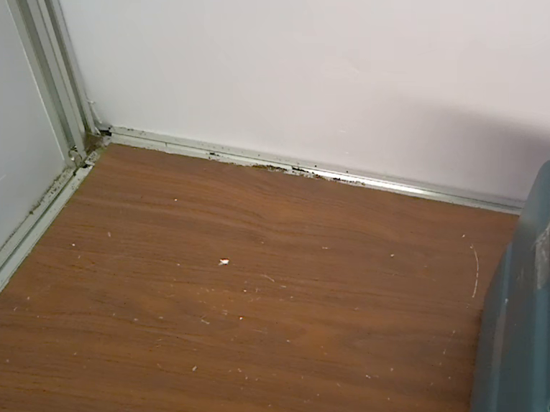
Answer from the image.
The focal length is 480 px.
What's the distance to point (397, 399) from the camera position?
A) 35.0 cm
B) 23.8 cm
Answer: A)
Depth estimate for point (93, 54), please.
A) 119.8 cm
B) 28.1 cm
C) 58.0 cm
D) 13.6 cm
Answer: C)
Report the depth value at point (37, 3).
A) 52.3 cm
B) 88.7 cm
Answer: A)
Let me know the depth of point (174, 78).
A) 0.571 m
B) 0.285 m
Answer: A)
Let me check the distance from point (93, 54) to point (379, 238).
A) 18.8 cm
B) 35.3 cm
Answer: B)
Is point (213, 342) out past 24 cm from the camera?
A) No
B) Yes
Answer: B)
